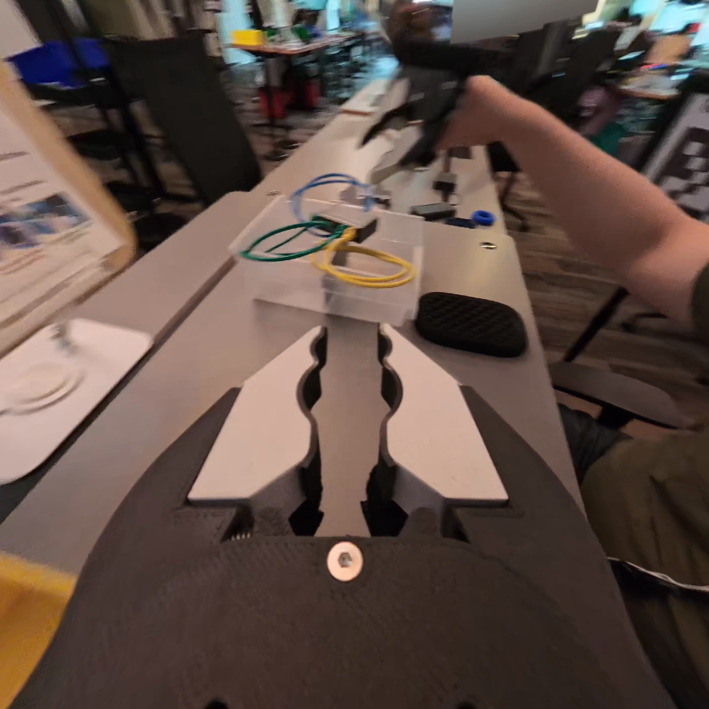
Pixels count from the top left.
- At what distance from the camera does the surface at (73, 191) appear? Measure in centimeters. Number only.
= 32.2
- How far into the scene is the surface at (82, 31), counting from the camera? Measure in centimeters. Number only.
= 160.6
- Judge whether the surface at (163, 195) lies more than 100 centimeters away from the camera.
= yes
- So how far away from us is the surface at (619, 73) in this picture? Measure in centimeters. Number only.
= 313.9
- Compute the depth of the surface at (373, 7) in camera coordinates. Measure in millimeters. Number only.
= 3625
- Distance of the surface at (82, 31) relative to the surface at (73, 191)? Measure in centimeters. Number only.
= 233.6
